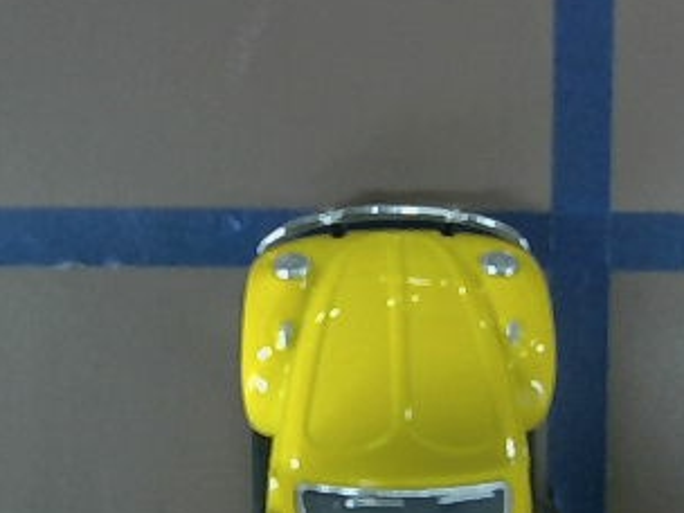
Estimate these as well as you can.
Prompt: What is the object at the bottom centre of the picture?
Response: A yellow toy car

Prompt: Range to the surface at (68, 113)? Use m. Leave out the unit.
Response: 0.174

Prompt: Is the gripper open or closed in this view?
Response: Cannot be determined; no gripper is visible

Prompt: how far away is the car near (399, 457) from the camera in this shot
Use m. Leave out the unit.
Response: 0.142

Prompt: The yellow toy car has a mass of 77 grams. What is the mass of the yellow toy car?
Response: 77 grams

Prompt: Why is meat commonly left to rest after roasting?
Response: Resting allows the juices to redistribute, so that the meat remains moist when it is carved.

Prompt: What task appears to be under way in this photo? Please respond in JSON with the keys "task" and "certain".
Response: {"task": "unclear; possibly positioning or picking up a toy car on a taped surface", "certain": false}

Prompt: The surface at (493, 500) is it farther from camera than the surface at (136, 208)? (yes/no)
Response: No

